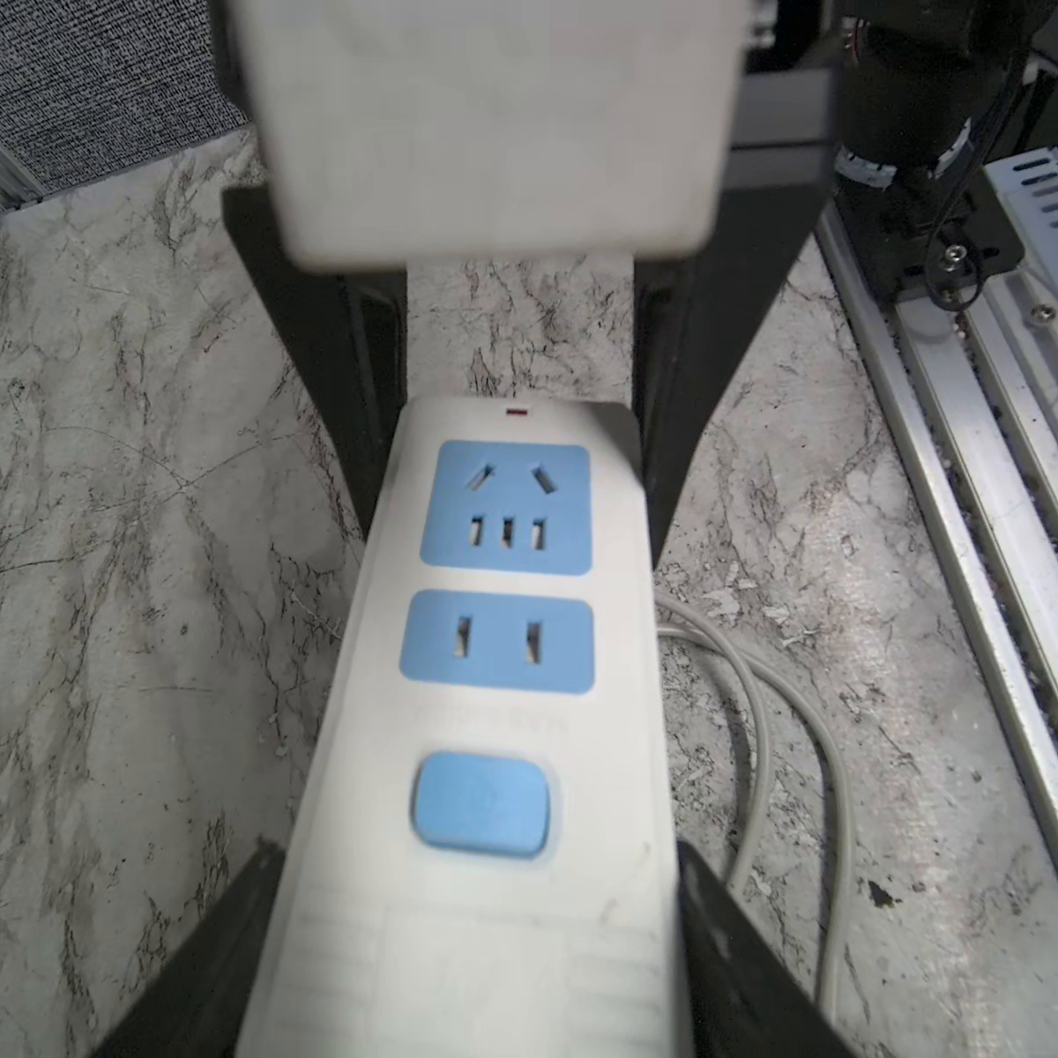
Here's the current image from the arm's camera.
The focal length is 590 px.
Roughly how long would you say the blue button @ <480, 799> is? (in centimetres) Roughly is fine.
2 centimeters.
